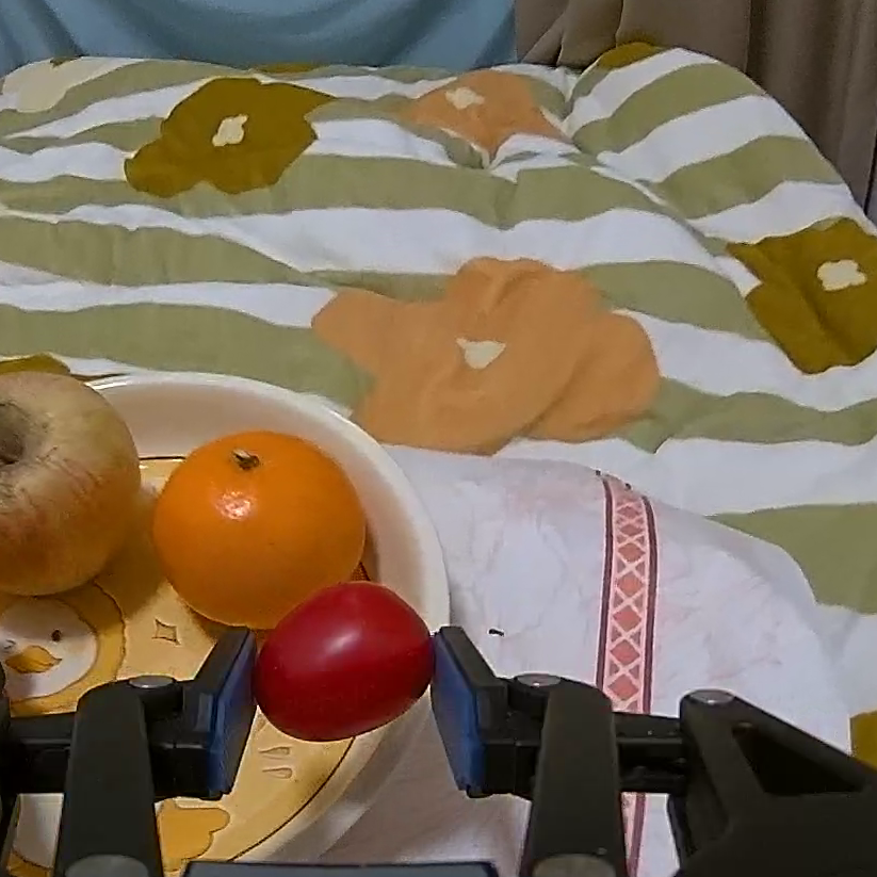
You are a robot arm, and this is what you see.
Is it a mistake to try to cover the apple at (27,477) with a cloth cut exactly to the outline of the red tomato at (346,660)? yes
Leaving out the nearer of the apple and the red tomato at (346,660) to the camera, is the apple the one left? yes
For someone facing the camera, would it be right to tell them the apple is on their left compared to the red tomato at (346,660)? no
If the arms must not cross, with one working from the image's left and the other from its right, which object goes to the right arm, the small orange fruit at (258,516) or the apple? the small orange fruit
Sorting by position in the frame with the highest in the image listed first, which of the small orange fruit at (258,516) or the red tomato at (346,660) comes first? the small orange fruit
After exchanging the two side halves of this picture, would the left half contain the small orange fruit at (258,516)? no
